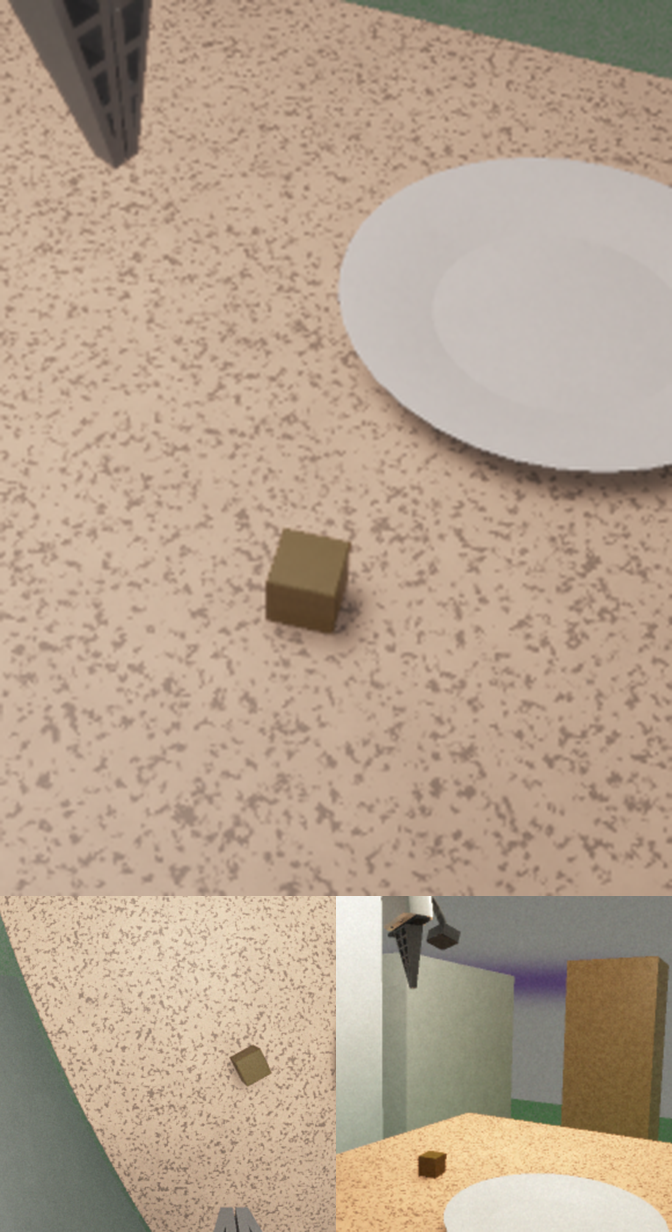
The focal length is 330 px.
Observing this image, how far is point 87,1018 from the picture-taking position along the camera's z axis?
1.178 feet

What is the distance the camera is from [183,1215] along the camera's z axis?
0.412m

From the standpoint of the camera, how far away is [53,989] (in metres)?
0.351

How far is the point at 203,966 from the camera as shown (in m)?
0.351

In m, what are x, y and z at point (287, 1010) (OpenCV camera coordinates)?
(0.136, -0.065, 0.363)

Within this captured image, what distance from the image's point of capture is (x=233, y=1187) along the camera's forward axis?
0.406m

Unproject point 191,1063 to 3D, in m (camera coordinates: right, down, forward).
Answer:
(0.027, -0.001, 0.372)

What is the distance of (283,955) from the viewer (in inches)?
13.78

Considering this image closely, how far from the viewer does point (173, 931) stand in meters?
0.343

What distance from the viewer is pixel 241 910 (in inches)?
13.36

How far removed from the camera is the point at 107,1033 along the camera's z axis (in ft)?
1.191

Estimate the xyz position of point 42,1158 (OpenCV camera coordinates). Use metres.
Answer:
(-0.338, 0.241, 0.815)
